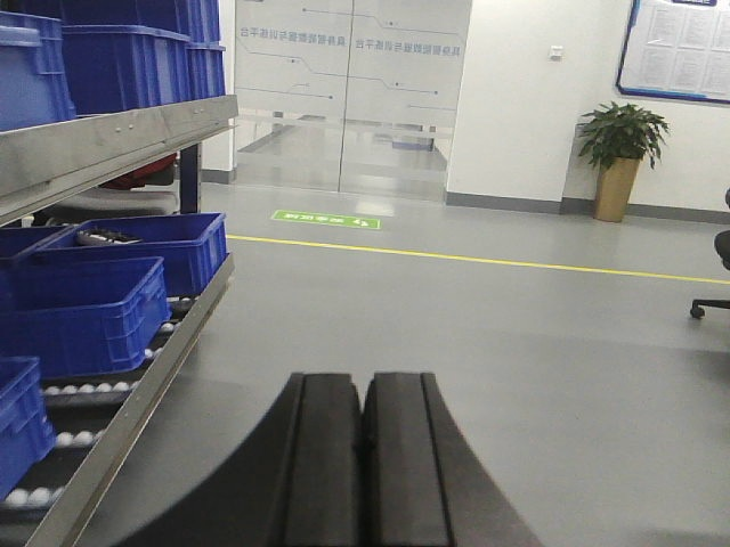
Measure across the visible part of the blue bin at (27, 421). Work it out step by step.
Actual span ≈ 18.3 cm
Opposite edges: (27, 358), (27, 471)
Span in pixels = 471 - 358 = 113 px
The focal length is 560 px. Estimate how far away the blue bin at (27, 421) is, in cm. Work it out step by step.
Depth = focal length * actual span / span in pixels = 560 * 18.3 / 113 = 90.7 cm
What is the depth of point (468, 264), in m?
3.23
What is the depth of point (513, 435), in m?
1.70
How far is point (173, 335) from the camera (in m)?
1.35
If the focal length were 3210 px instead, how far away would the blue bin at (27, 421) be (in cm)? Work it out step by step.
Depth = focal length * actual span / span in pixels = 3210 * 18.3 / 113 = 519.8 cm
